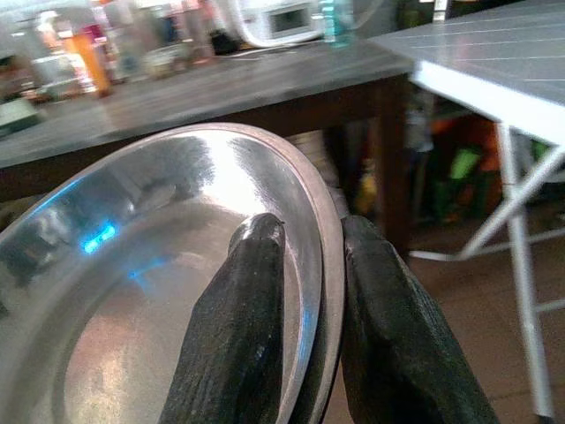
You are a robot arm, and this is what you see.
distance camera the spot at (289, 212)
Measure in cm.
13.0
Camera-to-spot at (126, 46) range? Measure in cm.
98.2
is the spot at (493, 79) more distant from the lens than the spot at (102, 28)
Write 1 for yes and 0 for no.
0
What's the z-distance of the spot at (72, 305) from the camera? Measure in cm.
16.5
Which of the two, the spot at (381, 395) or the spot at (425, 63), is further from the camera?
spot at (425, 63)
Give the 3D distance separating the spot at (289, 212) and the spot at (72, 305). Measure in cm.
11.4
